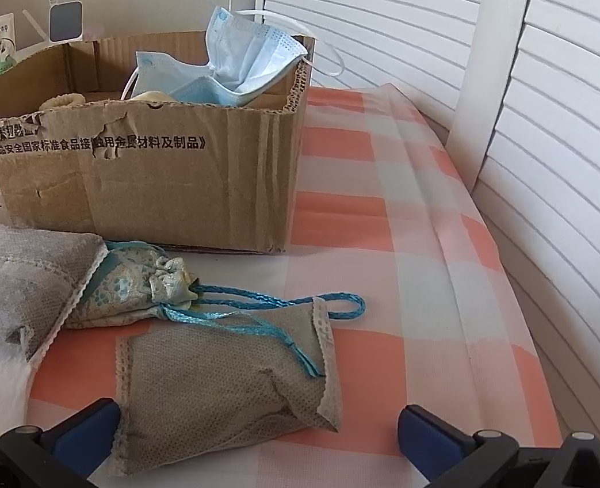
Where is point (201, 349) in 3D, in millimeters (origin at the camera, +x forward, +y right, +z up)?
(147, -35, -37)

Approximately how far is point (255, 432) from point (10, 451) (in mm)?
78

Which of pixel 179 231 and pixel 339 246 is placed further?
pixel 339 246

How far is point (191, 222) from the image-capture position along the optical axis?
0.201 metres

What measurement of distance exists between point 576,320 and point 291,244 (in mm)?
227

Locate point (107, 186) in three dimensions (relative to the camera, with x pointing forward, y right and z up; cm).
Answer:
(18.9, -9.0, 3.0)

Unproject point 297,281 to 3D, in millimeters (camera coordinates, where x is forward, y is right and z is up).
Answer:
(204, -1, -18)

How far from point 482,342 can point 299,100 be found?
13.8 centimetres

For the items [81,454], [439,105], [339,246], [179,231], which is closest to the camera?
[81,454]

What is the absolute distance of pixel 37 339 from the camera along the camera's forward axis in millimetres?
141

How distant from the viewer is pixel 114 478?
0.368 feet

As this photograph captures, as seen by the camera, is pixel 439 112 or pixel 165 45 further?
pixel 439 112

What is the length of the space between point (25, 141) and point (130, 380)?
0.426 feet

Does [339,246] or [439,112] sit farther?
[439,112]

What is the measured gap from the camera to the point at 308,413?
12.9cm

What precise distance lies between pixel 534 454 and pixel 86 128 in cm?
20.0

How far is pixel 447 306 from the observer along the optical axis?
20.0cm

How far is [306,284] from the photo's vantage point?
0.664 feet

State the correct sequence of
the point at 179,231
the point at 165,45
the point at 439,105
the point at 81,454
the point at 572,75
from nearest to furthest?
the point at 81,454, the point at 179,231, the point at 572,75, the point at 165,45, the point at 439,105

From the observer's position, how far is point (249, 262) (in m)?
0.212

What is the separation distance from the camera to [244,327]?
0.516 feet

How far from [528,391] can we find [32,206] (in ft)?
0.851

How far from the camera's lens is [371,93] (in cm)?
46.1
